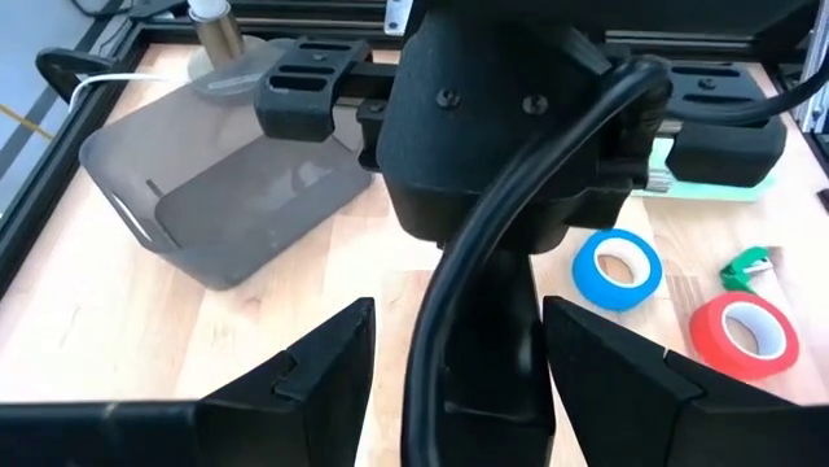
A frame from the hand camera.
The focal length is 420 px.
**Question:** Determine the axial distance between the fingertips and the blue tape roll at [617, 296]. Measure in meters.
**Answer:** It's 0.186 meters.

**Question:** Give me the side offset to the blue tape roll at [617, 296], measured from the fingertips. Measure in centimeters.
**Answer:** It comes to 14.0 centimeters to the right.

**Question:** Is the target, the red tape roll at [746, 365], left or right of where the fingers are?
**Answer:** Confirmed: right.

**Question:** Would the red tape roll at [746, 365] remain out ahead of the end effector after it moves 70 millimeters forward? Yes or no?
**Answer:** yes

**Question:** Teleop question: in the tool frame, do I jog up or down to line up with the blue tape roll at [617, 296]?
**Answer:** The gripper should go down.

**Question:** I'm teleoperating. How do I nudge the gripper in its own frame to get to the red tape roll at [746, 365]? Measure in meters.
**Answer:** Shift 0.217 meters to the right, 0.126 meters down and 0.145 meters forward.

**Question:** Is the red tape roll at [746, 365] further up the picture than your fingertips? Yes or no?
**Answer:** No.

